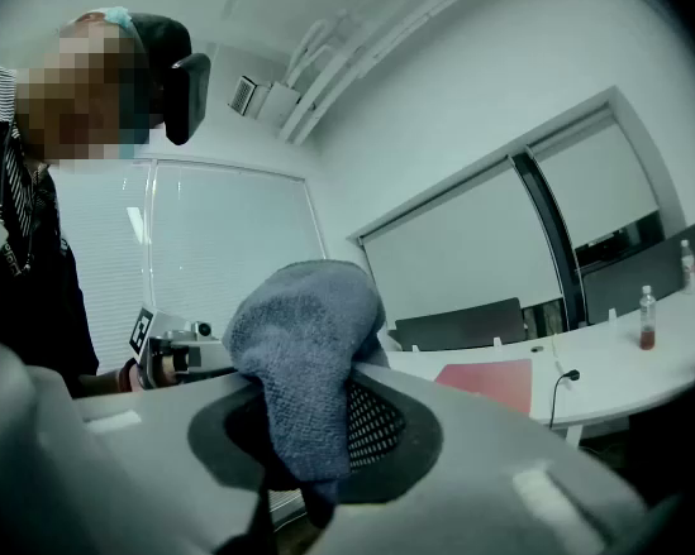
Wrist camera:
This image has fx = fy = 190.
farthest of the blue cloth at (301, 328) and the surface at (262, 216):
the surface at (262, 216)
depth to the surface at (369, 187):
165 centimetres
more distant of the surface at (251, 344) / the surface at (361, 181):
the surface at (361, 181)
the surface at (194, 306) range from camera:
91 centimetres
